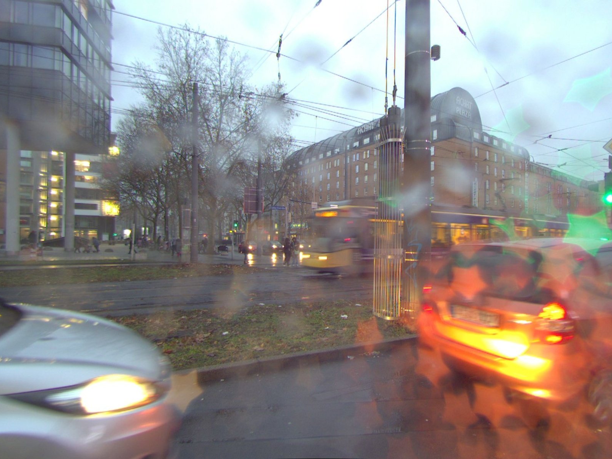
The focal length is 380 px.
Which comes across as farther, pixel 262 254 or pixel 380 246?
pixel 262 254

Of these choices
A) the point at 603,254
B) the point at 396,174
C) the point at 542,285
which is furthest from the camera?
the point at 396,174

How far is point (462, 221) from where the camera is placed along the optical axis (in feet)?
63.9

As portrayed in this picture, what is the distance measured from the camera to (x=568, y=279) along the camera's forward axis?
116 inches

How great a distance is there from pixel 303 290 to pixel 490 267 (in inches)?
303

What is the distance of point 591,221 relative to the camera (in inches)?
398

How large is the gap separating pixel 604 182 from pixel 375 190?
29723 millimetres

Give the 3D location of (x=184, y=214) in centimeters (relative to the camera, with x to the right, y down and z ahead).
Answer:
(-646, -80, 2051)

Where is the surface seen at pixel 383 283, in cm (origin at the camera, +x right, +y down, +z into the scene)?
(128, 84, 610)

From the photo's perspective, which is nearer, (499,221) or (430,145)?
(430,145)

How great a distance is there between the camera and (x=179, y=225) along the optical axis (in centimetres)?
2048

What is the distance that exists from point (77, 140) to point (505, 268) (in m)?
41.3

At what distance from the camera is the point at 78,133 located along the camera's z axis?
34128 millimetres

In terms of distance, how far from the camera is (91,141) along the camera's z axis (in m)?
36.5

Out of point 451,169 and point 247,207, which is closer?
point 247,207

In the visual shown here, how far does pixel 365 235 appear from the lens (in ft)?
21.0

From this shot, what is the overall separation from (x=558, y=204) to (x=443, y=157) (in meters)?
60.3

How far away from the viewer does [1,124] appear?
104 feet

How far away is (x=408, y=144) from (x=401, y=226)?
1324 millimetres

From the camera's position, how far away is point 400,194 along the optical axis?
20.2 ft

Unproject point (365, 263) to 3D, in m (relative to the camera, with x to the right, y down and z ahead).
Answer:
(0.99, 0.54, 6.23)

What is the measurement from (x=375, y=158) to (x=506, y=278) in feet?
10.4

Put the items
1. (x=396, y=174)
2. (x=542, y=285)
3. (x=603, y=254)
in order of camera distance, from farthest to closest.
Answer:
(x=396, y=174), (x=603, y=254), (x=542, y=285)
